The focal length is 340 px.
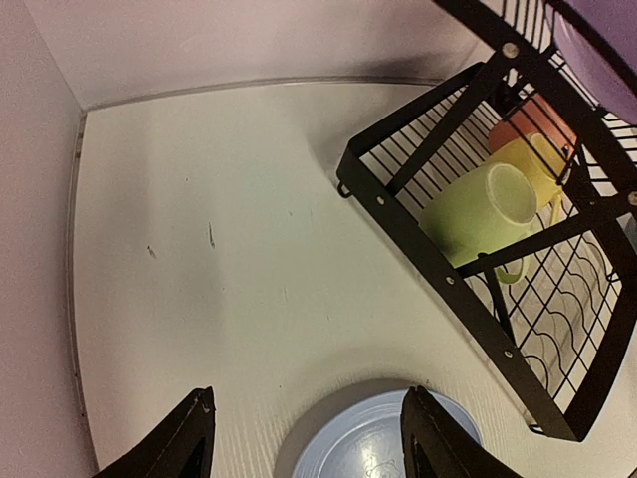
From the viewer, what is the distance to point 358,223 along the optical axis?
352 mm

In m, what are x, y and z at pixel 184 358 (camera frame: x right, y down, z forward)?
(-0.114, 0.114, 0.285)

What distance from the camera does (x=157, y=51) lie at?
32.4 centimetres

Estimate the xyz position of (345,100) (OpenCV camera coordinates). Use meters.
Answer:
(0.047, -0.169, 0.405)

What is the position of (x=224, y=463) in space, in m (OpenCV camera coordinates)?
(-0.077, 0.212, 0.257)

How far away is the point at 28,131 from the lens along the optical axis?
0.767 ft

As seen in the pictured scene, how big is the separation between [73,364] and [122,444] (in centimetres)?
9.3

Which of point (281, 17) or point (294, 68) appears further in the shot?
point (294, 68)

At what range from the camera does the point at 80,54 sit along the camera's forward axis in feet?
0.934

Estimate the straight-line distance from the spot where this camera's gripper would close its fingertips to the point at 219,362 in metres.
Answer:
0.221

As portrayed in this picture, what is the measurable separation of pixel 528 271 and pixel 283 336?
0.298 meters

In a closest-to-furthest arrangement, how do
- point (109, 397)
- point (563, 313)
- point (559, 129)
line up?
point (109, 397) → point (559, 129) → point (563, 313)

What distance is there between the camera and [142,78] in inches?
13.98

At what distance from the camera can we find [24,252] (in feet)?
0.729

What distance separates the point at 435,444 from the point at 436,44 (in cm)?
48.1

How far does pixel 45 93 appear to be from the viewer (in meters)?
0.262

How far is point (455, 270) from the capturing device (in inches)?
10.73

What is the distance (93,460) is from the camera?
0.236m

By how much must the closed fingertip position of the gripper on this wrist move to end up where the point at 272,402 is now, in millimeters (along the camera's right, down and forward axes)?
(-33, 102, 190)

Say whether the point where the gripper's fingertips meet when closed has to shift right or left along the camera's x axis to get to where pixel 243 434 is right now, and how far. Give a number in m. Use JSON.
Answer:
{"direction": "left", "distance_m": 0.059}

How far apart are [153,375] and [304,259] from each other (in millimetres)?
185

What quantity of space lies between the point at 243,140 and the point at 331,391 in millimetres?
277

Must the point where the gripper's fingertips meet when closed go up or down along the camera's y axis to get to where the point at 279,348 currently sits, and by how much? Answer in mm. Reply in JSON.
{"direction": "down", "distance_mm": 53}

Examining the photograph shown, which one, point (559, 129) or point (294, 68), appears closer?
point (559, 129)

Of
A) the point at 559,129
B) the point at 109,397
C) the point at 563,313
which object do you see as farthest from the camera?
the point at 563,313

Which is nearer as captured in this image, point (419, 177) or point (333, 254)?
point (333, 254)

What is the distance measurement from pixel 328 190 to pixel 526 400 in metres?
0.320
